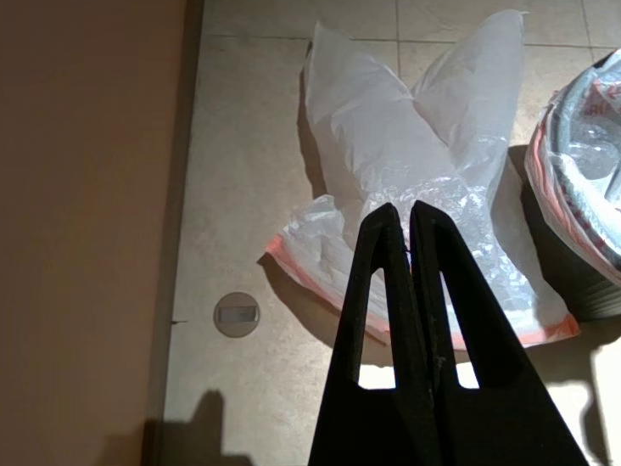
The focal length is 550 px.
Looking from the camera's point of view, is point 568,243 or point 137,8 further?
point 137,8

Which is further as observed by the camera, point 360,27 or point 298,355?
point 360,27

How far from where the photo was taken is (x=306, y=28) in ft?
3.175

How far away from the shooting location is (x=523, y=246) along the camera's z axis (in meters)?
0.629

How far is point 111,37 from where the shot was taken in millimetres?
565

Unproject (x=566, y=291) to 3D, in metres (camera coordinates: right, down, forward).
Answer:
(0.295, 0.067, 0.619)

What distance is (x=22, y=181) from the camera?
40.1cm

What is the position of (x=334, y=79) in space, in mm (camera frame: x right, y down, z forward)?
(36, -207, 761)

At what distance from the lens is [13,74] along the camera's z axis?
38.9cm

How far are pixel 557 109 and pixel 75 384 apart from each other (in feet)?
1.621

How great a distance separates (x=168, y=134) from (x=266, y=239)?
195mm

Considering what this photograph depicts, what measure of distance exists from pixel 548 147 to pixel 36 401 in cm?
47.1

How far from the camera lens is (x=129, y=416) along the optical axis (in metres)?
0.610

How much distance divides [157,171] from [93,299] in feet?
0.765

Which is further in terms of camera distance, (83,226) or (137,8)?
(137,8)

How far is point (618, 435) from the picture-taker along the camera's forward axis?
0.657 meters

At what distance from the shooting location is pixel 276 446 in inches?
27.91

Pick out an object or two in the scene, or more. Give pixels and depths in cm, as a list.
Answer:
- bin [575,277]: 57.7 cm
- new bag [406,138]: 63.7 cm
